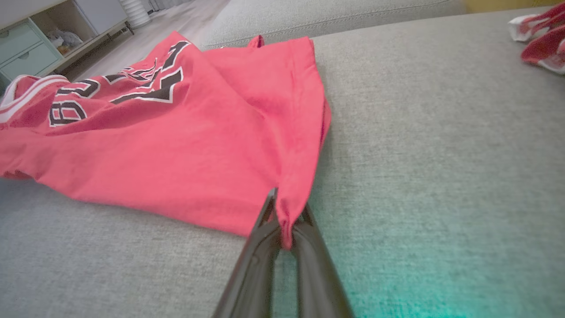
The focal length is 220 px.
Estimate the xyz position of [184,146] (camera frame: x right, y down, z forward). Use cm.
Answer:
(-6.3, -1.9, 13.9)

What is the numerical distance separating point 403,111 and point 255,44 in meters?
0.175

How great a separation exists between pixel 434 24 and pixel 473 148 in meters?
0.186

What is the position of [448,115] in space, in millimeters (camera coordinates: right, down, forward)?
(90, -33, 115)

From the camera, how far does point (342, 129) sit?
0.409ft

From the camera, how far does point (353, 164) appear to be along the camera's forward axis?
0.108 metres

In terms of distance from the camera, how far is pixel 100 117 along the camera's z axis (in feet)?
0.567

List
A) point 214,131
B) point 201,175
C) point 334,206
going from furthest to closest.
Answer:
point 214,131 → point 201,175 → point 334,206

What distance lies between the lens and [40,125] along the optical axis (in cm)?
19.2

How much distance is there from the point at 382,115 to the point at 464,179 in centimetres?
5.4

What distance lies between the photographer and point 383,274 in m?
0.077

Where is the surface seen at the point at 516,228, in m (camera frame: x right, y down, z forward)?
(0.087, 0.019, 0.077)

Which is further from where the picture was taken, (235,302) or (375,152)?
(375,152)

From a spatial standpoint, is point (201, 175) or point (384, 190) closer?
point (384, 190)

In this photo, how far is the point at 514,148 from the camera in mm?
96

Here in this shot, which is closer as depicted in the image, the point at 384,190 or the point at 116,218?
the point at 384,190

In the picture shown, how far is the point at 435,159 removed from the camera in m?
0.100

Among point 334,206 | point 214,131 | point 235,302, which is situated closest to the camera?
point 235,302

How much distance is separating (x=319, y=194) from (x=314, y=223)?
0.025m

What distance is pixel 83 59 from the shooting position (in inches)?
84.94

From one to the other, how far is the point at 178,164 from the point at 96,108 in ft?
0.407

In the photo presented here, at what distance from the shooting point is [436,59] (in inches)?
6.07

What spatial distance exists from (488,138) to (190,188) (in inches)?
5.97
